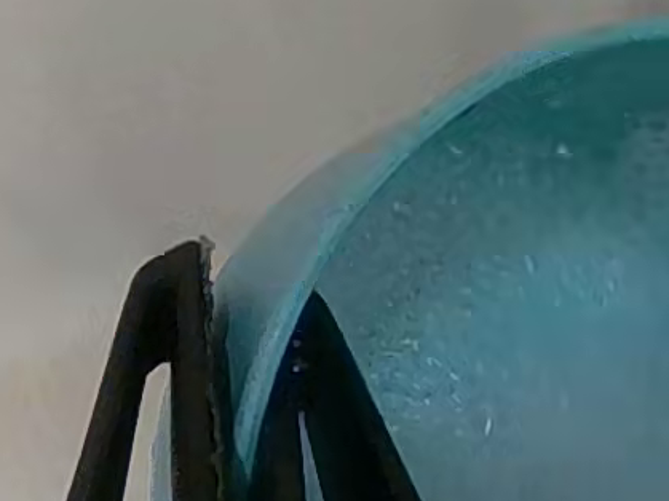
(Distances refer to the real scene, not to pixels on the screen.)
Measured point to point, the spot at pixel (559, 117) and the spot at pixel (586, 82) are 0.8 centimetres apart.
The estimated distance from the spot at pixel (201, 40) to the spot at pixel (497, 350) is 20.9 centimetres.
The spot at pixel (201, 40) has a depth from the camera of 35.5 centimetres.
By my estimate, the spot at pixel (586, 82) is 16.6 centimetres from the camera.
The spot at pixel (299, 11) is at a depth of 35.8 centimetres.
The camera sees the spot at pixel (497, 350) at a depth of 17.9 centimetres.
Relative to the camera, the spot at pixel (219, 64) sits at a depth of 36.1 centimetres.
